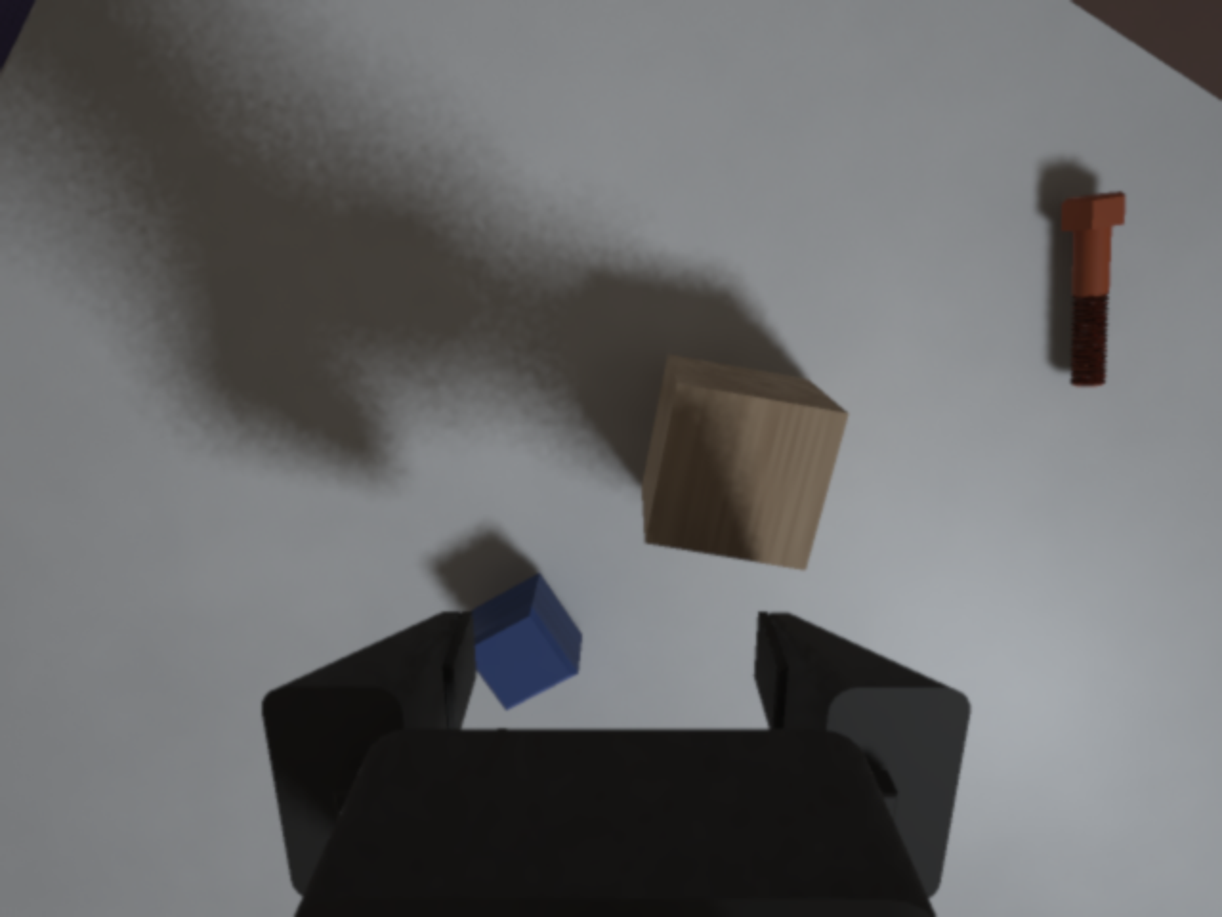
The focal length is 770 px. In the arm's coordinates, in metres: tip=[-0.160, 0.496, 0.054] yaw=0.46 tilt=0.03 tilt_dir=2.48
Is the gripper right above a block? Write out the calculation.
Block: pixel (526, 642)
Where the gripper would land: (617, 556)
Offset right in the image ≈ -0.024 m
Offset up in the image ≈ -0.014 m
Image right, in the arm's axes = (cos(yaw), sin(yaw)) = (cos(0.46), sin(0.46)) = (0.896, 0.444)
Image up, in the arm's axes = (-sin(yaw), cos(yaw)) = (-0.444, 0.896)
Move = offset right × image right + offset up × image up = -0.024 × (0.896, 0.444) + (-0.014) × (-0.444, 0.896) = (-0.015, -0.023) m
New position = tip + move = (-0.160, 0.496) + (-0.015, -0.023) = (-0.175, 0.473) m
Distance to move = √((-0.015)² + (-0.023)²) = 0.027 m
Lined up (within 0.02 m)? 0.027 ≥ 0.02, so no
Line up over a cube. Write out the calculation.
Cube: pixel (739, 463)
Where the gripper would land: (617, 556)
Offset right in the image ≈ 0.028 m
Offset up in the image ≈ 0.040 m
Image right, in the arm's axes = (cos(yaw), sin(yaw)) = (cos(0.46), sin(0.46)) = (0.896, 0.444)
Image up, in the arm's axes = (-sin(yaw), cos(yaw)) = (-0.444, 0.896)
Move = offset right × image right + offset up × image up = 0.028 × (0.896, 0.444) + 0.040 × (-0.444, 0.896) = (0.007, 0.048) m
New position = tip + move = (-0.160, 0.496) + (0.007, 0.048) = (-0.153, 0.544) m
Distance to move = √(0.007² + 0.048²) = 0.049 m
Lined up before moving (within 0.02 m)? 0.049 ≥ 0.02, so no
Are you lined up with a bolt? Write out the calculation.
Bolt: pixel (1091, 279)
Where the gripper would land: (617, 556)
Offset right in the image ≈ 0.113 m
Offset up in the image ≈ 0.077 m
Image right, in the arm's axes = (cos(yaw), sin(yaw)) = (cos(0.46), sin(0.46)) = (0.896, 0.444)
Image up, in the arm's axes = (-sin(yaw), cos(yaw)) = (-0.444, 0.896)
Move = offset right × image right + offset up × image up = 0.113 × (0.896, 0.444) + 0.077 × (-0.444, 0.896) = (0.067, 0.119) m
New position = tip + move = (-0.160, 0.496) + (0.067, 0.119) = (-0.093, 0.615) m
Distance to move = √(0.067² + 0.119²) = 0.137 m
Lined up (within 0.02 m)? 0.137 ≥ 0.02, so no
